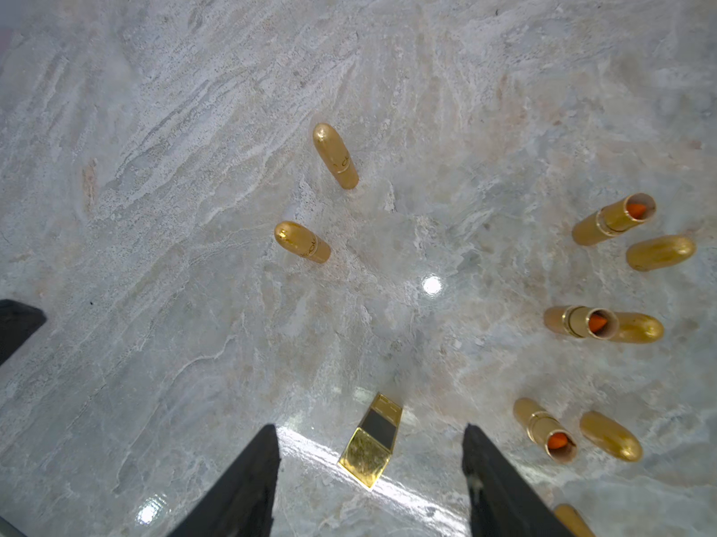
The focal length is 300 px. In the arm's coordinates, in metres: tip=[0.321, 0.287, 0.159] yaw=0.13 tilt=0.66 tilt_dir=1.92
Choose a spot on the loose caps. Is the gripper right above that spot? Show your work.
Loose caps: pixel (661, 252)
Spot straight below the gripper: (407, 372)
Error right in the picture ≈ 0.163 m
Error up in the picture ≈ 0.077 m
Picture right, in the arm's axes = (cos(yaw), sin(yaw)) = (cos(0.13), sin(0.13)) = (0.992, 0.130)
Picture up, in the arm's axes = (-sin(yaw), cos(yaw)) = (-0.130, 0.992)
Move = error right × picture right + error up × picture up = 0.163 × (0.992, 0.130) + 0.077 × (-0.130, 0.992) = (0.152, 0.098) m
Target = tip + move = (0.321, 0.287) + (0.152, 0.098) = (0.473, 0.385) m
Length of the move = √(0.152² + 0.098²) = 0.181 m
Lined up (within 0.02 m)? 0.181 ≥ 0.02, so no
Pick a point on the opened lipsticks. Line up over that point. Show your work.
Opened lipsticks: pixel (612, 218)
Spot straight below the gripper: (407, 372)
Error right in the picture ≈ 0.128 m
Error up in the picture ≈ 0.094 m
Picture right, in the arm's axes = (cos(yaw), sin(yaw)) = (cos(0.13), sin(0.13)) = (0.992, 0.130)
Picture up, in the arm's axes = (-sin(yaw), cos(yaw)) = (-0.130, 0.992)
Move = error right × picture right + error up × picture up = 0.128 × (0.992, 0.130) + 0.094 × (-0.130, 0.992) = (0.115, 0.110) m
Target = tip + move = (0.321, 0.287) + (0.115, 0.110) = (0.436, 0.397) m
Length of the move = √(0.115² + 0.110²) = 0.159 m
Lined up before the move (within 0.02 m)? 0.159 ≥ 0.02, so no
